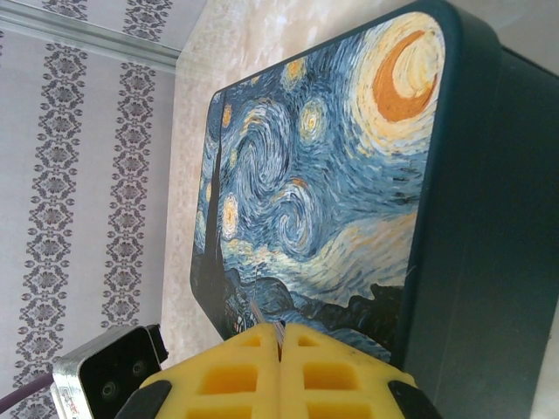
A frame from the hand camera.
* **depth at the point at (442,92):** 7.0 centimeters
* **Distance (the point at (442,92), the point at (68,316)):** 75.6 centimeters
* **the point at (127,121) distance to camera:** 71.9 centimeters
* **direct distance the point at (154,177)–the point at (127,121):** 12.7 centimeters
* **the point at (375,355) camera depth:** 8.1 centimeters
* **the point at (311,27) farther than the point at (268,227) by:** 12.7 centimeters
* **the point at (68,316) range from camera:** 64.7 centimeters
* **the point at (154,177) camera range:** 73.7 centimeters
